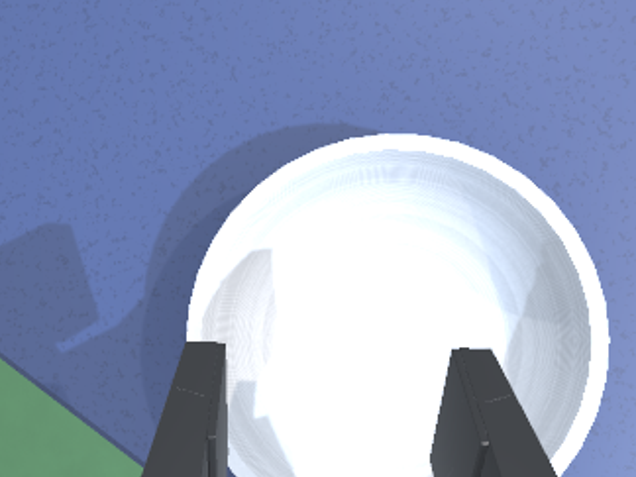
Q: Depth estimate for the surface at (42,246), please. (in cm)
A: Maybe 17.4 cm.
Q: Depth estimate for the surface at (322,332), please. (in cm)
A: Maybe 15.9 cm.
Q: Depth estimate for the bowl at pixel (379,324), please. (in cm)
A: Maybe 15.8 cm.
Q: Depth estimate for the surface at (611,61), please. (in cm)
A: Maybe 16.6 cm.
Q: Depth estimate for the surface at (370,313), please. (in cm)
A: Maybe 15.9 cm.
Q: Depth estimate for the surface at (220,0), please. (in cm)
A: Maybe 17.8 cm.
